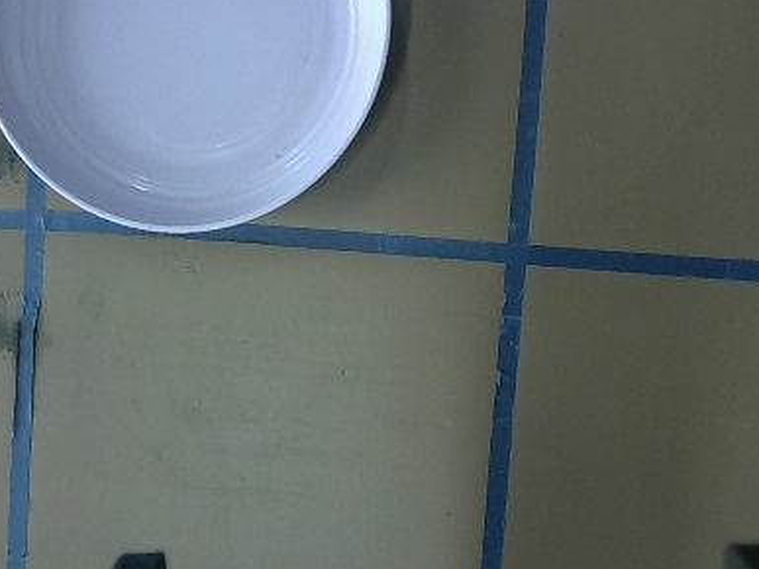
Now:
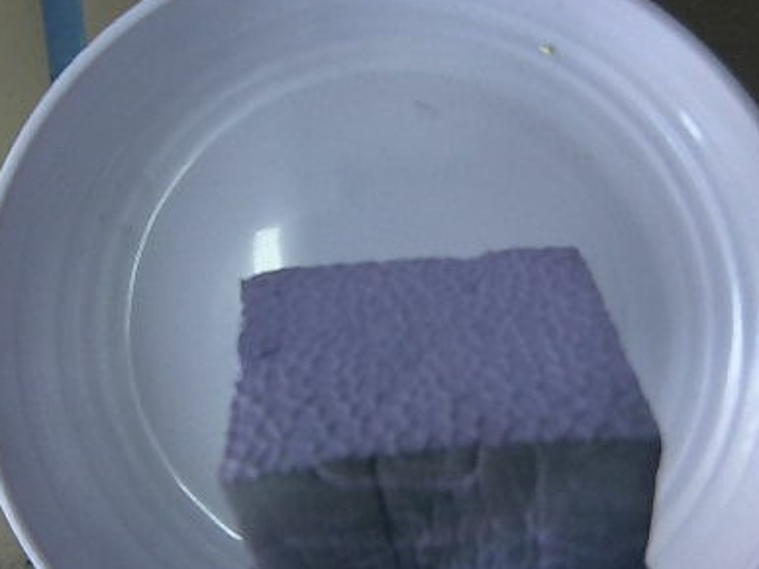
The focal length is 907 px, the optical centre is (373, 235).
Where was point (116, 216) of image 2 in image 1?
out of view
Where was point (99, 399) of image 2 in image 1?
[37, 35]
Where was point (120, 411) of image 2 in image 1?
[47, 45]
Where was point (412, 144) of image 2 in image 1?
out of view
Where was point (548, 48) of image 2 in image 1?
out of view
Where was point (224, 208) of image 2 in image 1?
out of view
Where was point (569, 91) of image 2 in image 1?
out of view
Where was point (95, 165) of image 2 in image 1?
out of view
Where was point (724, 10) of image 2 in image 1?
out of view
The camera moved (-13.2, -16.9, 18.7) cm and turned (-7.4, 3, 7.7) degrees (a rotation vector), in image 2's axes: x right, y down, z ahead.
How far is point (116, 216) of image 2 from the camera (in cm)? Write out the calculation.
In image 1: out of view, so can't triangulate
Depth ≈ 22.1 cm
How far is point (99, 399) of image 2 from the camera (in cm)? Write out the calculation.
In image 1: (37, 35)
Lens distortion: small
Without the rotation = (37, 35) rotated by (7.4, -3, -7.7) degrees = (-65, -44)
Shift in y = -44 - 399 = -443 px
Pixels from centre = -44 - 235 = -279 px
Depth = (focal length · move down - pixels from centre · move ahead) / shift = (907 · (-16.9) - (-279) · 18.7) / (-443) = (-15328.3 - (-5217.3)) / (-443) = -10111 / (-443) = 22.8 cm
